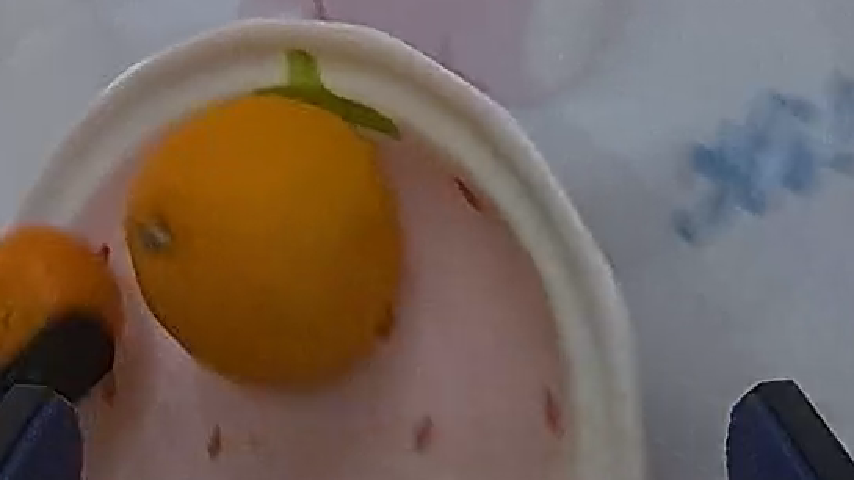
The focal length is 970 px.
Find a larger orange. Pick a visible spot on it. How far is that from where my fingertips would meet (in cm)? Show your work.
Where the fingertips would meet: at (413, 408), depth ≈ 12.9 cm
Larger orange: at (264, 210), depth ≈ 18.5 cm
Ahead = object depth - fingertip depth = 18.5 - 12.9 = 5.6 cm
Right of the fingertips ≈ -2.8 cm
Down from the fingertips ≈ -2.3 cm
Total distance = sqrt(ahead^2 + right^2 + down^2) = sqrt(5.6^2 + (-2.8)^2 + (-2.3)^2) = 6.7 cm
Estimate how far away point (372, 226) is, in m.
0.193
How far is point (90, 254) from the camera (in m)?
0.230
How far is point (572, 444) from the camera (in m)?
0.175
